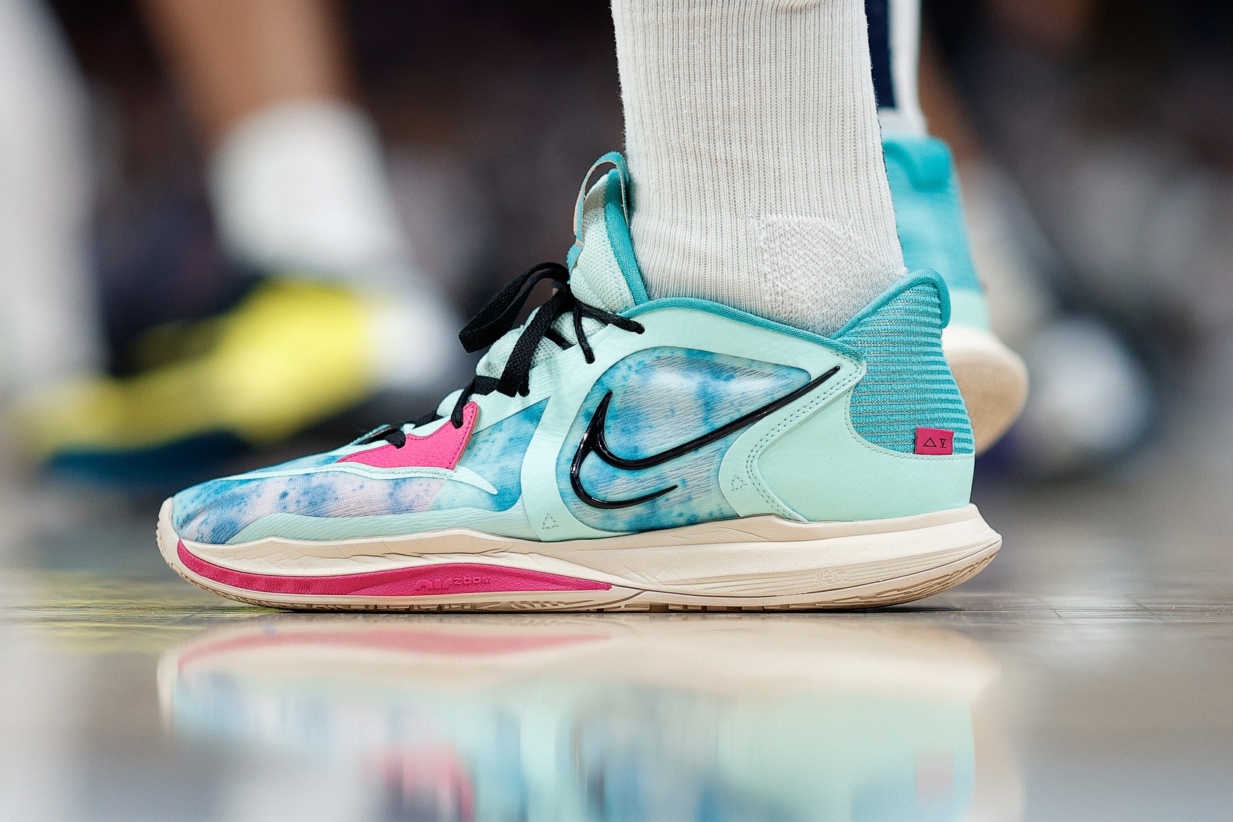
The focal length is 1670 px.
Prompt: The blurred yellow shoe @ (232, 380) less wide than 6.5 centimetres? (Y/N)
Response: N

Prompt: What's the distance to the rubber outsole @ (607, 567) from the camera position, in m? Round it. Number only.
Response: 0.58

